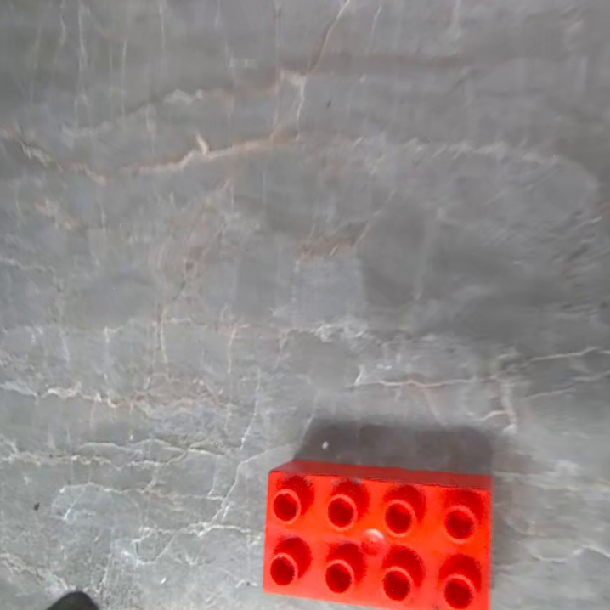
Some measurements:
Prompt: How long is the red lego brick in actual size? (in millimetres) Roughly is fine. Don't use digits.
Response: sixty-four millimetres

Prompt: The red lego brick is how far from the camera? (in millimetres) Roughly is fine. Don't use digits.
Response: one hundred sixty millimetres

